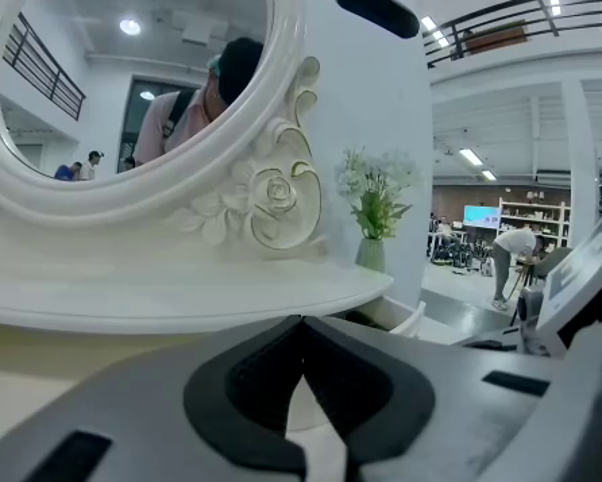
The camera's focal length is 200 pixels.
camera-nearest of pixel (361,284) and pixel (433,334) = Pixel (361,284).
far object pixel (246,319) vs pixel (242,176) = Pixel (242,176).
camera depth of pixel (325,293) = 19.5 centimeters.
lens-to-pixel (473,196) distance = 424.7 centimeters.
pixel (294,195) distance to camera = 27.1 centimeters.
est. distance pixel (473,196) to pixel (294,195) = 604.6 centimeters.
